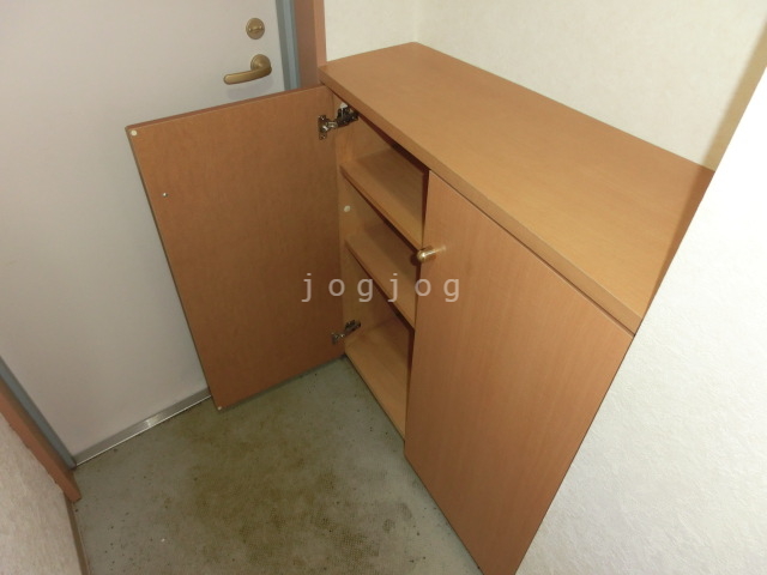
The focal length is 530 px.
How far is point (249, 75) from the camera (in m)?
1.176
